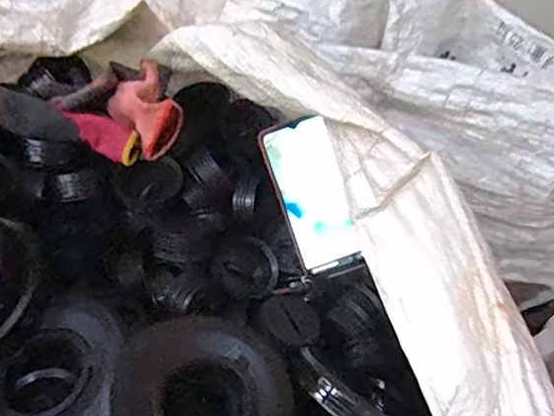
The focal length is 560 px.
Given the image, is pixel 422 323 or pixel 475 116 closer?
pixel 422 323

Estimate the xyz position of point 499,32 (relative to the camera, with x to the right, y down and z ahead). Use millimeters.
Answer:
(365, -285, 935)

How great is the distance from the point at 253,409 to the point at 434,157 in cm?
22.4

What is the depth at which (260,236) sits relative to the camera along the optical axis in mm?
577

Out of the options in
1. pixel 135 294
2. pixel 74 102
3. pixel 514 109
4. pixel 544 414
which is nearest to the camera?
pixel 544 414

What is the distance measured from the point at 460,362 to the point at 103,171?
375mm

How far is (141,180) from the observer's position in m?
0.57

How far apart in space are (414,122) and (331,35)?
1.091ft

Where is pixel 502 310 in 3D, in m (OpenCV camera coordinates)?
(0.140, 0.064, 0.339)

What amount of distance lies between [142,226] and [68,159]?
9.7 centimetres

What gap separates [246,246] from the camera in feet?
1.87

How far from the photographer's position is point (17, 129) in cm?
54.7

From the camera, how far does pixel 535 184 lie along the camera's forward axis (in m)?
0.62

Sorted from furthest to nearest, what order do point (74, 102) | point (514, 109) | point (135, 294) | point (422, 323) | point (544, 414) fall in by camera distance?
point (514, 109) → point (74, 102) → point (135, 294) → point (422, 323) → point (544, 414)

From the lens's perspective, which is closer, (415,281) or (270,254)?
(415,281)

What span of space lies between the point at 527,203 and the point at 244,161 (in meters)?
0.32

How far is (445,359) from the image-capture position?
401 mm

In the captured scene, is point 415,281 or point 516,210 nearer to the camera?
point 415,281

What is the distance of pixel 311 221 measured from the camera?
0.58 metres

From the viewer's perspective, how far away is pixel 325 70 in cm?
48.5

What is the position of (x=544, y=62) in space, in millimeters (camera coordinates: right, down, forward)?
(413, -221, 873)

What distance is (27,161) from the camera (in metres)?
0.54

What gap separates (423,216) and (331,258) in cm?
16.3
